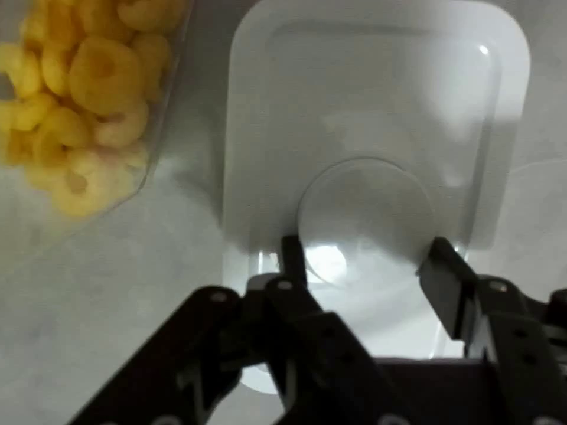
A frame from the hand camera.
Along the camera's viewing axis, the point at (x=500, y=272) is 25.7 centimetres out.
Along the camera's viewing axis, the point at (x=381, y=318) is 18.0 centimetres out.
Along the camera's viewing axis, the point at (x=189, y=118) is 24.7 centimetres out.
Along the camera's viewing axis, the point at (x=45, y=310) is 29.3 centimetres out.
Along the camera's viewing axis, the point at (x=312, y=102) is 15.5 centimetres out.
